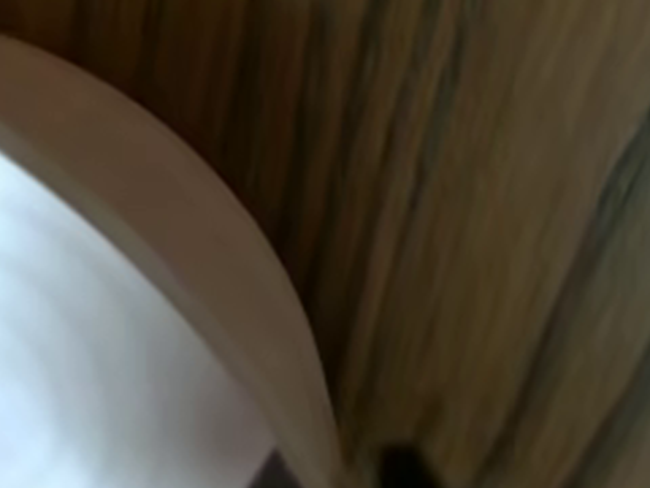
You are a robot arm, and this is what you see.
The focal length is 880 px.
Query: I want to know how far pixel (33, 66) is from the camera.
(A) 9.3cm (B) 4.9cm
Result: A
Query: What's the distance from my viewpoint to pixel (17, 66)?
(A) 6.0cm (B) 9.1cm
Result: B
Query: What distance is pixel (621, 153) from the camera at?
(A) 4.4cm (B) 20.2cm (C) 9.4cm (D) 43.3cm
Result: C
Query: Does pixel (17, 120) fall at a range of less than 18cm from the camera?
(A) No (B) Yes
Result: B
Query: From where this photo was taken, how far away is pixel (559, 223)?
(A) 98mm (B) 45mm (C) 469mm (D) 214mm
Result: A
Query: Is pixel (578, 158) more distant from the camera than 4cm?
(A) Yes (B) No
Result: A
